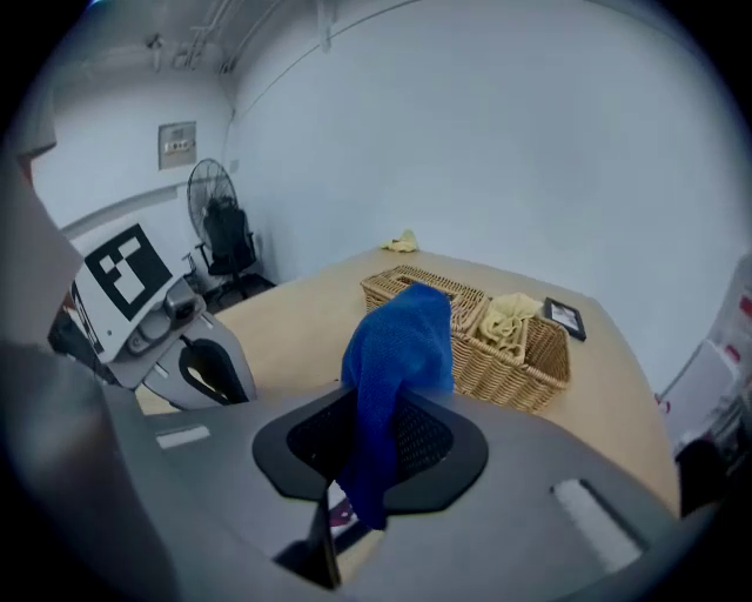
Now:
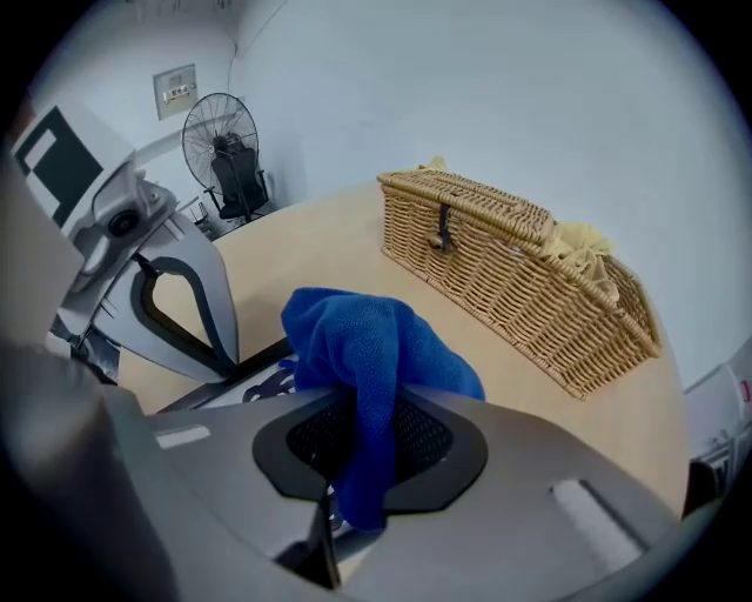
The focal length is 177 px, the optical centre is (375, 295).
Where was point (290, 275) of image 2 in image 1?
[292, 353]
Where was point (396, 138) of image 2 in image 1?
[372, 215]
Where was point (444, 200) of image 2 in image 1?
hidden
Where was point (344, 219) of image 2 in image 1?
[333, 299]
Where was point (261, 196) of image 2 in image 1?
[249, 257]
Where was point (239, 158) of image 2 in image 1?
[230, 219]
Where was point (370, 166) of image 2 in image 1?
[351, 238]
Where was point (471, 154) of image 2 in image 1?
[435, 227]
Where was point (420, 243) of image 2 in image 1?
hidden
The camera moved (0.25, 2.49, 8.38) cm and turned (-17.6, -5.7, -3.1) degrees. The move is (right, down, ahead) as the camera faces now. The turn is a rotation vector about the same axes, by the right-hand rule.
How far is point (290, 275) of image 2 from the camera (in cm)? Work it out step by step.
Match in image 1: (292, 353)
Lens distortion: small
Corrected for the turn = (292, 353) rotated by (17.6, 5.7, 3.1) degrees = (315, 292)
Disparity in x = 315 - 290 = 25 px
Pixels from centre = 315 - 375 = -60 px
Depth = (focal length · move right - pixels from centre · move ahead) / disparity = (177 · 0.25 - (-60) · 8.38) / 25 = (44.25 - (-502.8)) / 25 = 547.05 / 25 = 21.9 cm
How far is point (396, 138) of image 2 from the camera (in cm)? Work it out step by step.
Match in image 1: (372, 215)
Lens distortion: too large to triangulate
Estimated depth ≈ 62.3 cm
